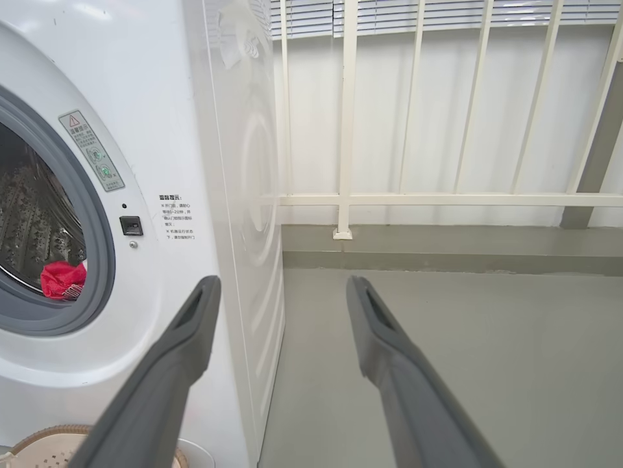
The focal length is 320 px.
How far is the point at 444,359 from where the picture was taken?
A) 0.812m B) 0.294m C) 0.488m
A)
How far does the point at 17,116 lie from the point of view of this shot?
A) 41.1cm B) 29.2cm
B)
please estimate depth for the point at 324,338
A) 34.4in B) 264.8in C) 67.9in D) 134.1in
A)
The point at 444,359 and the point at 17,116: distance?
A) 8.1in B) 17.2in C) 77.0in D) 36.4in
D)
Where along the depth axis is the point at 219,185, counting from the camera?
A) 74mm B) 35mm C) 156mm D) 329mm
D)
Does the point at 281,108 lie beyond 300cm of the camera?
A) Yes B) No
B)
